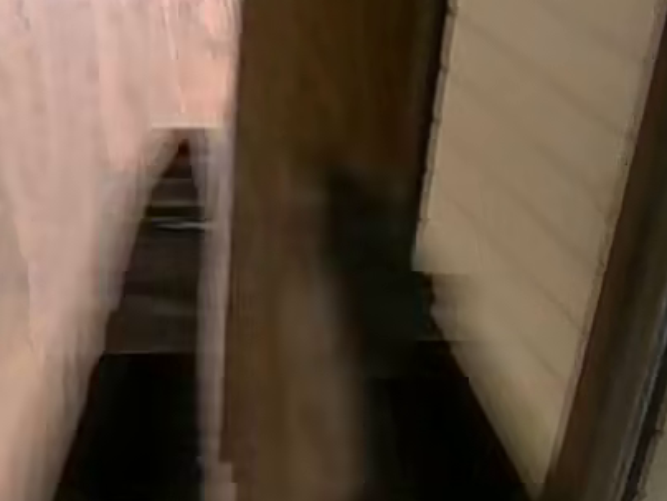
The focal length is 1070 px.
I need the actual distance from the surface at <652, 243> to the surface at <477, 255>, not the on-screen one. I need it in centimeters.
12.3 cm
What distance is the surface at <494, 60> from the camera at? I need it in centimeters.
36.6 cm
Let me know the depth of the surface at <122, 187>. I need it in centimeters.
51.5 cm
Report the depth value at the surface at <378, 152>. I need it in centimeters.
55.8 cm
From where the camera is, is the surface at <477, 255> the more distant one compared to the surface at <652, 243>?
yes
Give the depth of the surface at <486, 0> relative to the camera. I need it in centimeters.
36.7 cm
